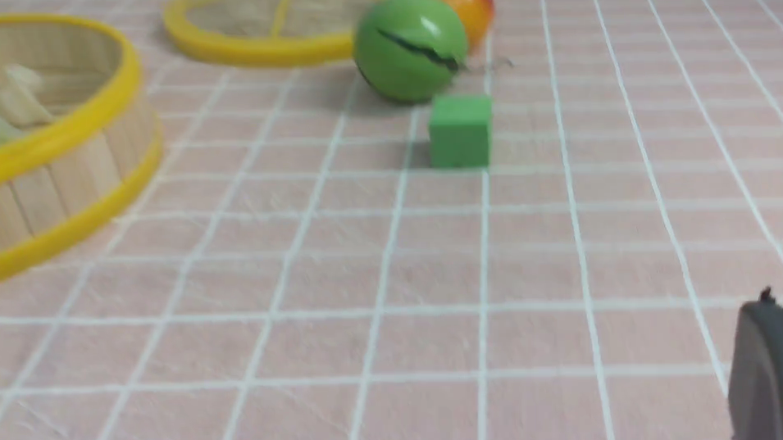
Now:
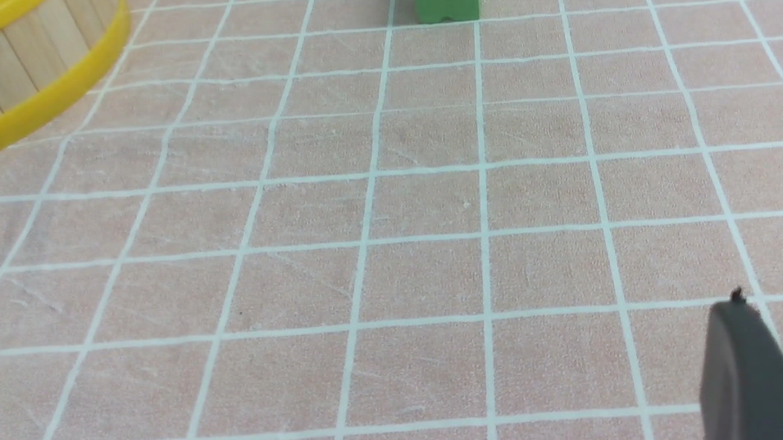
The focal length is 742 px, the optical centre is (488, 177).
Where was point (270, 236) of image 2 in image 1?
[275, 368]
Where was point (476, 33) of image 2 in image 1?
[485, 181]
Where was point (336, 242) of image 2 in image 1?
[338, 377]
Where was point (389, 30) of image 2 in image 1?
[404, 175]
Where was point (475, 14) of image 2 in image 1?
[484, 163]
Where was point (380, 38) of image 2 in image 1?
[394, 182]
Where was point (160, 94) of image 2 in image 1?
[183, 225]
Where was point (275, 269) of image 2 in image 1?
[278, 401]
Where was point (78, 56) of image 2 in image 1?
[110, 187]
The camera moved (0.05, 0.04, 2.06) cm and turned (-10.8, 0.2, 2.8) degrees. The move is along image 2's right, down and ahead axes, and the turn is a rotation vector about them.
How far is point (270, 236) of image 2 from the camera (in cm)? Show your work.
Same point in image 1: (275, 368)
Lens distortion: small
With the camera's turn undone = (275, 368) rotated by (10.8, -0.2, -2.8) degrees = (285, 234)
Parallax in x = 285 − 270 = 15 px
Pixels from centre = 285 − 488 = -203 px
Depth = (focal length × move right − pixels from centre × move ahead) / parallax = (742 × 0.05 − (-203) × 2.06) / 15 = (37.1 − (-418.18)) / 15 = 455.28 / 15 = 30.4 cm
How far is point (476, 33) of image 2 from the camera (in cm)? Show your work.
Same point in image 1: (485, 181)
Lens distortion: small
With the camera's turn undone = (485, 181) rotated by (10.8, -0.2, -2.8) degrees = (479, 40)
Parallax in y = 40 − 33 = 7 px, too small to triangulate
Depth by eye ≈ 40.5 cm
